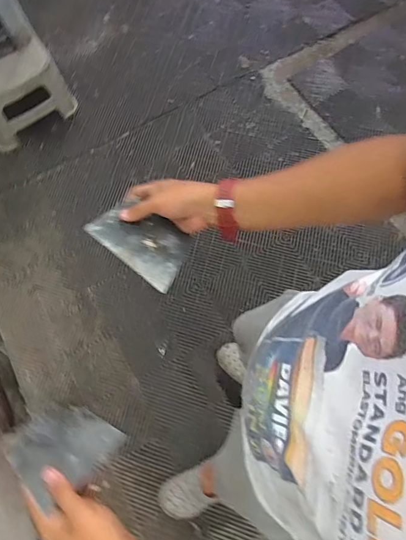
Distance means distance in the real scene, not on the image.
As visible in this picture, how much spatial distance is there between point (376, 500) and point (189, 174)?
5.353 ft

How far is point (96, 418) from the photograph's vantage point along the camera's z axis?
0.54m

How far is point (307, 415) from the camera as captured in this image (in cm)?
39.5

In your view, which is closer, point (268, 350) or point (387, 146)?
point (387, 146)

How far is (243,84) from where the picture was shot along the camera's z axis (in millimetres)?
1877

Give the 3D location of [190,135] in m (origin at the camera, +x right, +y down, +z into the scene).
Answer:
(-0.080, -0.651, 1.787)

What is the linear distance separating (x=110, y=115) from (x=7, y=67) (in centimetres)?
50.0

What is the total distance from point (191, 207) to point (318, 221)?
160mm

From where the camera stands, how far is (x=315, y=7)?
2.03 meters

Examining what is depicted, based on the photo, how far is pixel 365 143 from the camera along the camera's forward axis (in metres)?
0.45

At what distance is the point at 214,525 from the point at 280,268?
933mm

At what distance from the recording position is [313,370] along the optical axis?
40.6 centimetres

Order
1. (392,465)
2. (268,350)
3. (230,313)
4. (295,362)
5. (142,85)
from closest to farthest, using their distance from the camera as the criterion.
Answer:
(392,465) → (295,362) → (268,350) → (230,313) → (142,85)

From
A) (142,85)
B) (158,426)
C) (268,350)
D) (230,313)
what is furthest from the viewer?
(142,85)

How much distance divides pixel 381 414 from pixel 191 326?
1.25 metres

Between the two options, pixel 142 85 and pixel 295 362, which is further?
pixel 142 85

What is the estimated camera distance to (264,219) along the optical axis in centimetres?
51.7

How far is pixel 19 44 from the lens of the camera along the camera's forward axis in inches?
57.70

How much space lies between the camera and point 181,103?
1802 mm

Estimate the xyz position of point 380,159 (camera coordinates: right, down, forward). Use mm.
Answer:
(189, -129, 459)

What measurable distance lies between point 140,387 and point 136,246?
1.03m

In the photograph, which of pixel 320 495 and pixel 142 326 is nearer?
pixel 320 495

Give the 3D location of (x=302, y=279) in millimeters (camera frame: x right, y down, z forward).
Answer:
(372, 19, 1654)
